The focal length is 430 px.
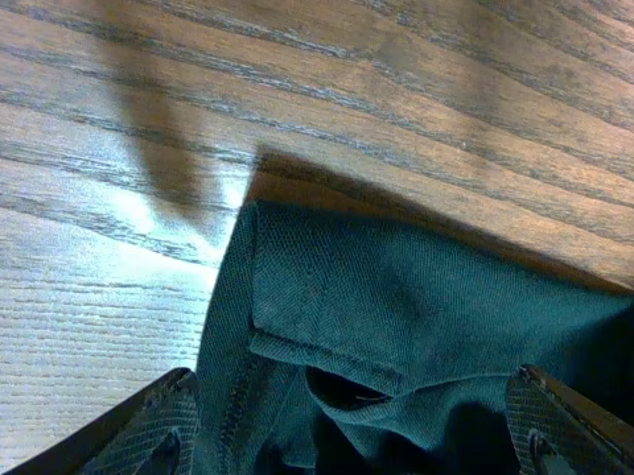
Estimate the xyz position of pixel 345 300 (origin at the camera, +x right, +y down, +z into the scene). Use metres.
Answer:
(0.008, 0.018, 0.120)

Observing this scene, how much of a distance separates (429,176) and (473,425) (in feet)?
0.33

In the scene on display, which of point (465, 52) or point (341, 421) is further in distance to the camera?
point (341, 421)

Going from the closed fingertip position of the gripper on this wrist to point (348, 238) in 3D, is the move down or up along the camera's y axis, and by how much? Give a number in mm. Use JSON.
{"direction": "up", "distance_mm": 34}

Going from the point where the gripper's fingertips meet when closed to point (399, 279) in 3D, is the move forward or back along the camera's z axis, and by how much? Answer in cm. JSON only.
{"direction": "forward", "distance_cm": 2.9}

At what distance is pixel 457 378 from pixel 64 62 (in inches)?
5.69

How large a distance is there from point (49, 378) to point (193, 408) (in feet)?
0.22

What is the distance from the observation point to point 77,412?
0.15m

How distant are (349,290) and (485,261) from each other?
0.05 meters

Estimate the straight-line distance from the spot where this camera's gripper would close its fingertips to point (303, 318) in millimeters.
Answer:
31

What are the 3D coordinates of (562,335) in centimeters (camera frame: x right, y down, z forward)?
(9.2, 3.7, 15.3)

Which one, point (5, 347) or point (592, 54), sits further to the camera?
point (5, 347)

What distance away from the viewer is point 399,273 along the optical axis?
0.12 meters

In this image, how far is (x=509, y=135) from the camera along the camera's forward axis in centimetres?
11.6

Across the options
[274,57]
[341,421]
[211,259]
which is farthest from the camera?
[341,421]

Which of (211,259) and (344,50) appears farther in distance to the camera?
(211,259)

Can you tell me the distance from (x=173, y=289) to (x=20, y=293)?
3.9cm

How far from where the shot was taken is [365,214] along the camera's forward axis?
4.82 inches

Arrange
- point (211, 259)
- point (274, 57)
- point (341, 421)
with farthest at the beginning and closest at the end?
1. point (341, 421)
2. point (211, 259)
3. point (274, 57)

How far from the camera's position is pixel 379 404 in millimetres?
134

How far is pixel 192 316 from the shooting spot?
0.13 meters

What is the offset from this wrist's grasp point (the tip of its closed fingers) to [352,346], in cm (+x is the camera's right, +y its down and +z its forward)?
(0.3, -0.2, 3.2)

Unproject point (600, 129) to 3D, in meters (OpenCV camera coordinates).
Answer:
(0.083, -0.032, 0.118)

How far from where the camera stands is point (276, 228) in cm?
11.0

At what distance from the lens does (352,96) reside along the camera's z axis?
0.11m

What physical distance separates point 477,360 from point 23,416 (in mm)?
152

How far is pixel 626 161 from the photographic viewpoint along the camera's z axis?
12.5 centimetres
